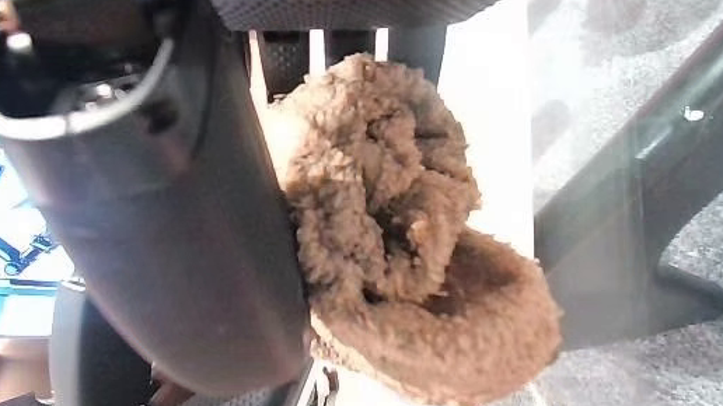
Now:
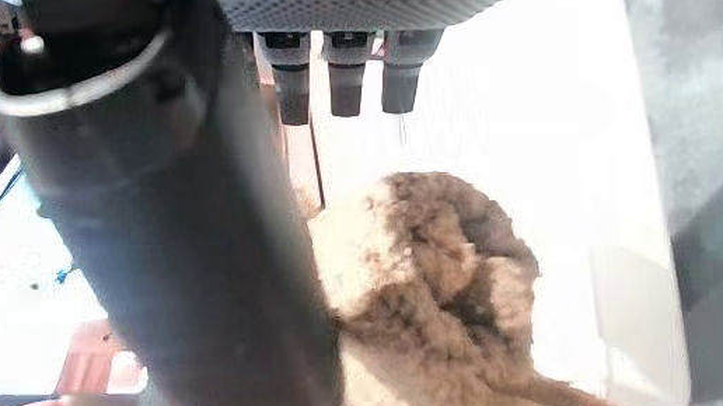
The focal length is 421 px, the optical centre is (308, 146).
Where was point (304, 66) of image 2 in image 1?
on the gripper
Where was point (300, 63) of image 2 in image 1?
on the gripper
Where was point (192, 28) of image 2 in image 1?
on the gripper
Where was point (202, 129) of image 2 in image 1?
on the gripper
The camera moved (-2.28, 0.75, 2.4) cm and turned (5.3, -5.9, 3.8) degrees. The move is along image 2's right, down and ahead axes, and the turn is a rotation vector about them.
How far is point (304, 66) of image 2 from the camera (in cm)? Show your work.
Match in image 1: it moves with the camera, so can't triangulate
Depth ≈ 14.2 cm
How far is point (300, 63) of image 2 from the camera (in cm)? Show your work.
Match in image 1: it moves with the camera, so can't triangulate
Depth ≈ 14.0 cm
